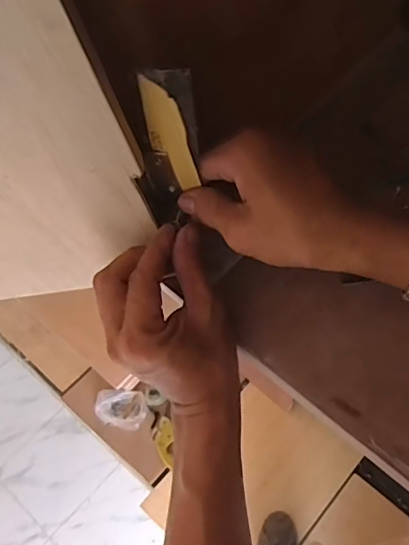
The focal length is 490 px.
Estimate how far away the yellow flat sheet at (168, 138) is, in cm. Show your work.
Endpoints: (162, 70), (182, 191)
Real size ≈ 7.3 cm
Size in pixels = sqrt((182 - 162)^2 + (191 - 70)^2) = 123 px
Distance from the camera = focal length * real size / size in pixels = 490 * 7.3 / 123 = 29.1 cm
